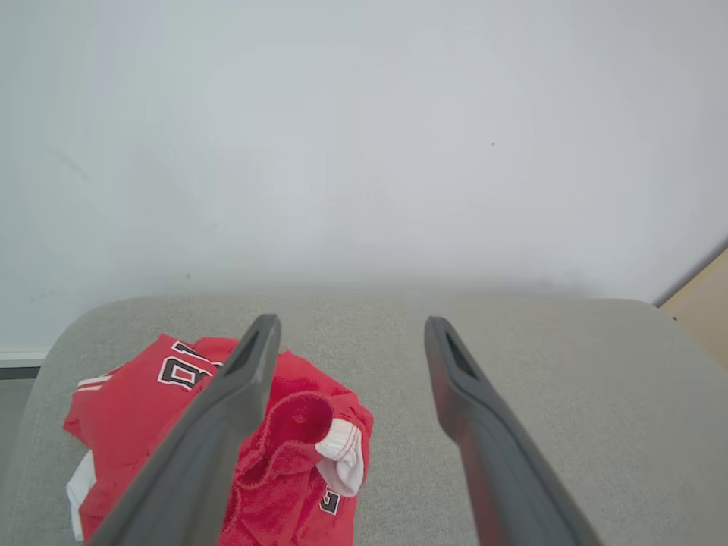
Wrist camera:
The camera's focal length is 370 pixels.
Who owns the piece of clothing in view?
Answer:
The photo can't tell us who owns it.
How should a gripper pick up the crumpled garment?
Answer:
Pinch a raised fold of the cloth gently, then lift slowly so it doesn't snag or slip.
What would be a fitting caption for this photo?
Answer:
Gripper above a crumpled red garment
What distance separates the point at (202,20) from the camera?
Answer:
353 mm
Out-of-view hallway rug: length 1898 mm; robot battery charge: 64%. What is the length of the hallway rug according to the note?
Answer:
The hallway rug is 1898 mm long.
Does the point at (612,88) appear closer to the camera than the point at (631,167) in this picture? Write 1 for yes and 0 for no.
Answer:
1
